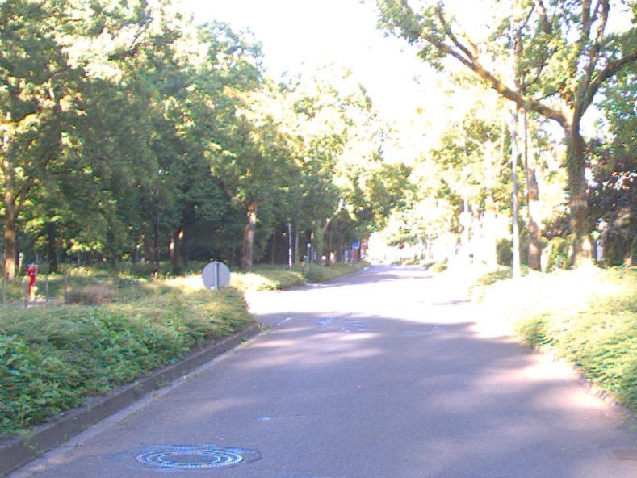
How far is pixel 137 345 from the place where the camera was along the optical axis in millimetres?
14888

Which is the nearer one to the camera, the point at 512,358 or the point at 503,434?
the point at 503,434

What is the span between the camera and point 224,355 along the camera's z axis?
20.2 meters

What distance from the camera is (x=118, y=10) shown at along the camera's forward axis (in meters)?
39.4

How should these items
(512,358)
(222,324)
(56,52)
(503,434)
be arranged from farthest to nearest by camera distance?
(56,52) → (222,324) → (512,358) → (503,434)

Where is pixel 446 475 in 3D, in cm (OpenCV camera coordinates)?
(89, 158, 914)

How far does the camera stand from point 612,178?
152 feet

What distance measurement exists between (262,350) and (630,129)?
22965 millimetres

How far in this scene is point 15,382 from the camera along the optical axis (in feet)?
35.6

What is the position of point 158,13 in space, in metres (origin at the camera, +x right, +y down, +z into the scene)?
(-5.05, -6.87, 42.78)

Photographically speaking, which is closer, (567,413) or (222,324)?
(567,413)

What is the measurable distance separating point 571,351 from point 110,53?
2444 cm

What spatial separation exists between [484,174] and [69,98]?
2035 cm

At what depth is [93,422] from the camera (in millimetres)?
11758

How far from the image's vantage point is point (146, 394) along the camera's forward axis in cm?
1416

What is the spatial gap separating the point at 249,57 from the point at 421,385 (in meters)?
51.4

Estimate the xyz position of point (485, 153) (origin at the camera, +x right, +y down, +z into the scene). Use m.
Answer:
(7.39, -3.61, 57.52)

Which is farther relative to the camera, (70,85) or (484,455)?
(70,85)

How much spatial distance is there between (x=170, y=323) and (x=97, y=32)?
85.4 feet

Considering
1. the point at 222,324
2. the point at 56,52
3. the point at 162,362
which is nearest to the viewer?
the point at 162,362

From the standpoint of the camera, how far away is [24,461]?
9.64 metres

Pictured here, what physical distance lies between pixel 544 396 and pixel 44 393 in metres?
5.83

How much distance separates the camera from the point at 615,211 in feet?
153
